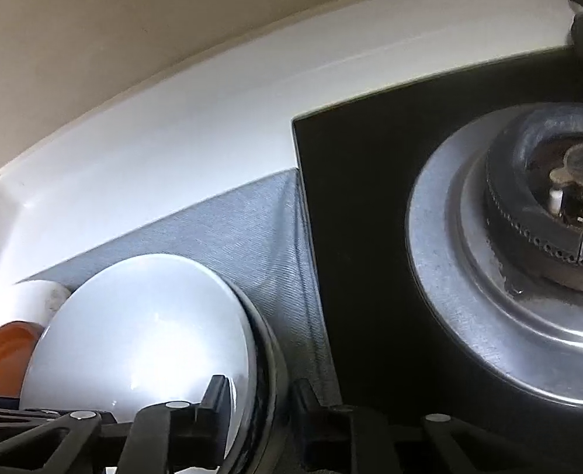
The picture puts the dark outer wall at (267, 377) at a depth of 13.9 centimetres.
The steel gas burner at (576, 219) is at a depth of 17.9 centimetres.
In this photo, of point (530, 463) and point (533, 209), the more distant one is point (533, 209).
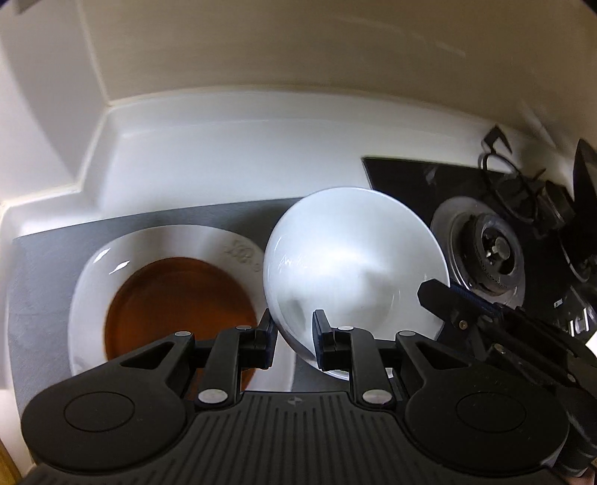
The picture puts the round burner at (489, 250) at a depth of 31.2 centimetres.
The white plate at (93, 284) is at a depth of 22.1 centimetres.
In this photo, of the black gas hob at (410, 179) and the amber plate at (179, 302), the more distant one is the black gas hob.
